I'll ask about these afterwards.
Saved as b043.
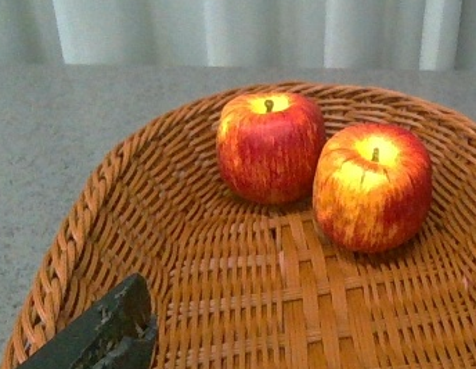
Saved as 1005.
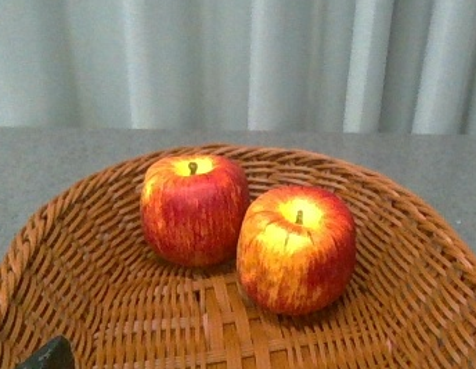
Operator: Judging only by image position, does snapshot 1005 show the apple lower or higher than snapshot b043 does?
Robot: Lower
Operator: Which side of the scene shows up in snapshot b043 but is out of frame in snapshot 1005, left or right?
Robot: Left
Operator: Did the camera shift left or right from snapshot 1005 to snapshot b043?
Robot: Left
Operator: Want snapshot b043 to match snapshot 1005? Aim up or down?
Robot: Up
